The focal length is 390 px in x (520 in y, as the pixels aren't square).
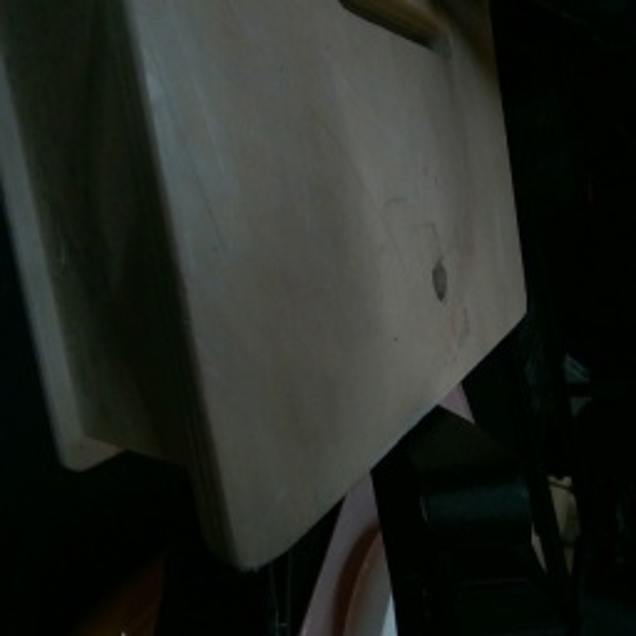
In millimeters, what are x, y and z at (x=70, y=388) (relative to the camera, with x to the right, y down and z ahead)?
(-80, 16, 125)

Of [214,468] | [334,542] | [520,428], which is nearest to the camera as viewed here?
[214,468]

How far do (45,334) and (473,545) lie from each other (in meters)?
0.13

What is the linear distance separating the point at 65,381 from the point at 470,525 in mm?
122

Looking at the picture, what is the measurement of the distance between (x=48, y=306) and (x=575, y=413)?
713mm

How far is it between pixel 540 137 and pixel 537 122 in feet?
0.04

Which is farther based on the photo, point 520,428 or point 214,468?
point 520,428

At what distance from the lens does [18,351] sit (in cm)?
12.4

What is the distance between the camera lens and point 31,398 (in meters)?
0.13

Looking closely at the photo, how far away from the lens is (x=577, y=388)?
0.61 meters

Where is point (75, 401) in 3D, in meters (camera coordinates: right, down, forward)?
(-0.079, 0.020, 0.125)

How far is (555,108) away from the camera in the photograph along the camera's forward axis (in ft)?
1.16

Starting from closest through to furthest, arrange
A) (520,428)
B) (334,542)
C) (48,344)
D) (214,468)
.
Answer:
(214,468) < (48,344) < (334,542) < (520,428)

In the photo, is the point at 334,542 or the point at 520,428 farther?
the point at 520,428

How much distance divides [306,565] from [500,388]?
0.32m

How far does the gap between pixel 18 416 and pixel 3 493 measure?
1.8cm

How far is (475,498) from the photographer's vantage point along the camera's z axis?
0.234ft

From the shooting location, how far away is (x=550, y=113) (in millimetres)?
357

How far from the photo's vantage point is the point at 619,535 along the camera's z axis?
59.4 centimetres

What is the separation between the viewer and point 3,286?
0.400 feet

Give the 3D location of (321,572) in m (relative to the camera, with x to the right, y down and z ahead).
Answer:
(0.001, 0.100, 0.205)

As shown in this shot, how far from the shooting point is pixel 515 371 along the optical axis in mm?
459
